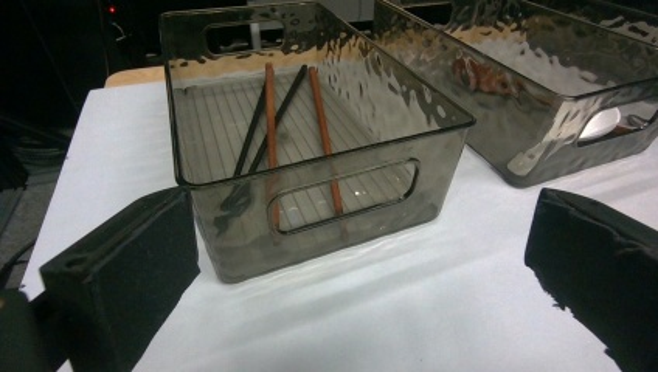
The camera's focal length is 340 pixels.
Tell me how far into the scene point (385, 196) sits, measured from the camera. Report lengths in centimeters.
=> 24.8
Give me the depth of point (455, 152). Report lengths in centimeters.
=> 19.0
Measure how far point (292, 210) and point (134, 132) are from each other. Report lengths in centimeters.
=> 18.0
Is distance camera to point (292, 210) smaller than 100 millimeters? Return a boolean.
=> False
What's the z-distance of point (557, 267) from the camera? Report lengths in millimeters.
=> 77
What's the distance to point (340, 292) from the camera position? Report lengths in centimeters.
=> 19.1
